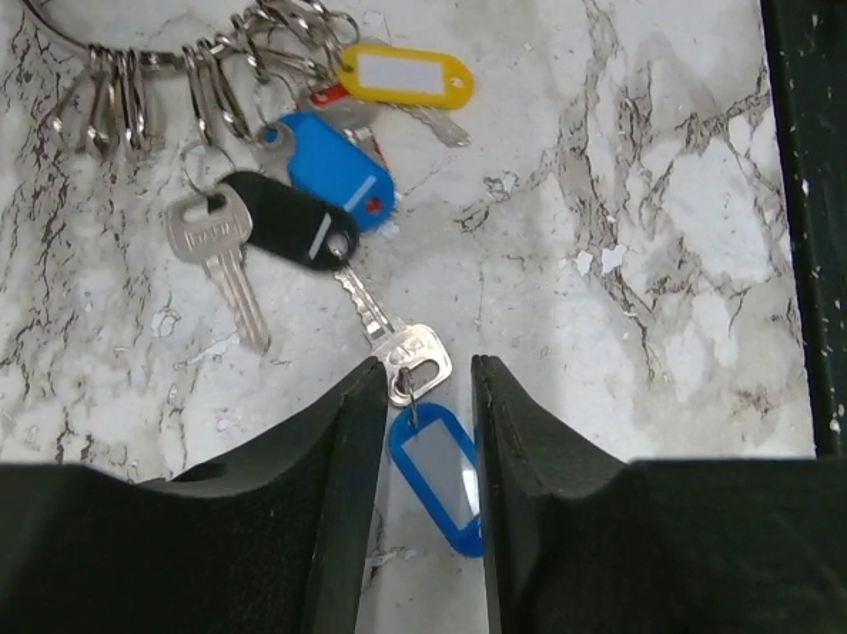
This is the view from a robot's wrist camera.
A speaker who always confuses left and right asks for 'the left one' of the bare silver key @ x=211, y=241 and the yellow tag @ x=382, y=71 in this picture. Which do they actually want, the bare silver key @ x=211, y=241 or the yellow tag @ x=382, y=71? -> the yellow tag
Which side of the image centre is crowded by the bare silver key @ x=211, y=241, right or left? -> left
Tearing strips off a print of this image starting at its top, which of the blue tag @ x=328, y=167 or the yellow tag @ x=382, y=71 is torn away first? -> the yellow tag
